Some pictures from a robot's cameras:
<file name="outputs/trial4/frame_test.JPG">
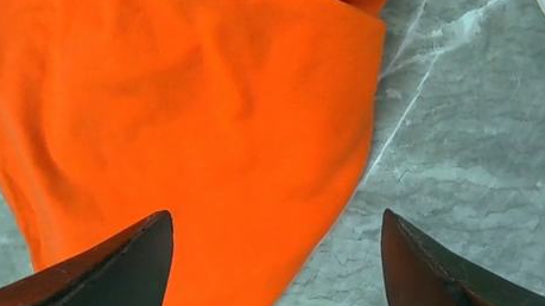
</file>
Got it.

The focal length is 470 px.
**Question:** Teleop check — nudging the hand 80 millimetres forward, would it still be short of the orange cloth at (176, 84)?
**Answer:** yes

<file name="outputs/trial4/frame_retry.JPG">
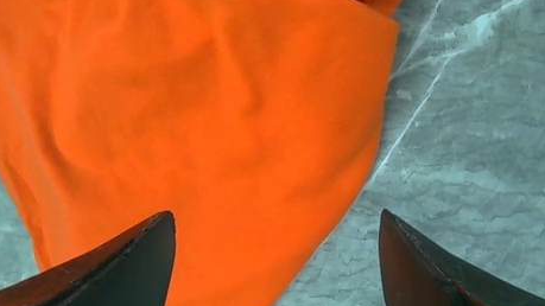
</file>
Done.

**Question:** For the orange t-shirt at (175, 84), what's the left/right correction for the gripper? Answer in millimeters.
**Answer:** left: 61

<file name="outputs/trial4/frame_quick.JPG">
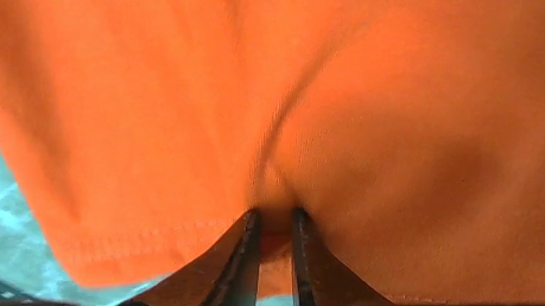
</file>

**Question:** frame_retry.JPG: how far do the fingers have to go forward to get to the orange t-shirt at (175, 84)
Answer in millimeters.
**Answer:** 121

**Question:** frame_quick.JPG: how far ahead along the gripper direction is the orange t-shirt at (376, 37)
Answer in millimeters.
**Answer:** 15

